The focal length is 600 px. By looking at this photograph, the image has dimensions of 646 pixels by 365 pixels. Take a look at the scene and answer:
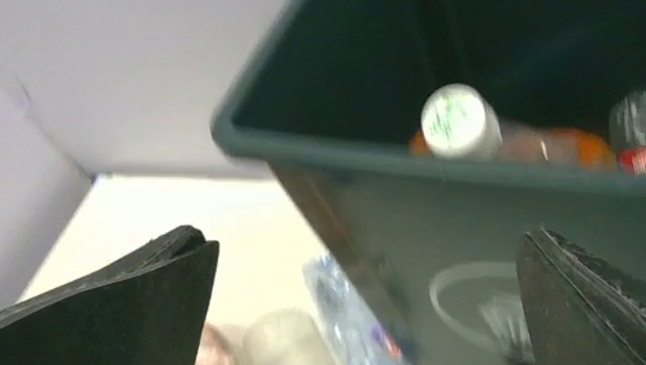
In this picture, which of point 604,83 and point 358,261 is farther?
point 604,83

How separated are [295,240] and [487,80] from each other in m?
0.299

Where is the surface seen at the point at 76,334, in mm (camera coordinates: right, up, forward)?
(-34, -21, 87)

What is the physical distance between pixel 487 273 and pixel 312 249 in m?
0.385

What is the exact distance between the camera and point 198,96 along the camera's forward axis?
2.300 ft

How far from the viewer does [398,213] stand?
0.297 m

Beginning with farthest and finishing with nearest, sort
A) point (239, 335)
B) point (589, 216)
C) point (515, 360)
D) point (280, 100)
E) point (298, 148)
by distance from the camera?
point (239, 335) > point (515, 360) > point (280, 100) > point (298, 148) > point (589, 216)

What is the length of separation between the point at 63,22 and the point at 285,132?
43.4 centimetres

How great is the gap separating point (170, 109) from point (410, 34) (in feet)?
1.192

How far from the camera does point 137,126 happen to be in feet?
2.571

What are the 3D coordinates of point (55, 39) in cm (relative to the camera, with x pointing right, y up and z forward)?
(-29.9, 16.2, 69.2)

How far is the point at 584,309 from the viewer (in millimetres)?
100

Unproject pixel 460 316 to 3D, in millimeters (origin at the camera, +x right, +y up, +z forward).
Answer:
(88, -85, 377)

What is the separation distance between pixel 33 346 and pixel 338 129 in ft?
1.072

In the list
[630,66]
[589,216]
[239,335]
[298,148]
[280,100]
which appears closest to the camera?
[589,216]

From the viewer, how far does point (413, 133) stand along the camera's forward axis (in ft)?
1.610

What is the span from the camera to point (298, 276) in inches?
26.23

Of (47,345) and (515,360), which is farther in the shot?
(515,360)

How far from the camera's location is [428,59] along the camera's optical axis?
496mm

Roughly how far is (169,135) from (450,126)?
1.891 feet

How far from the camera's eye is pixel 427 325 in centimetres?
42.0

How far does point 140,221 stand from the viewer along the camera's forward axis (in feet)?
2.638

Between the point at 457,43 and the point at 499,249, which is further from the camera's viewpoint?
the point at 457,43
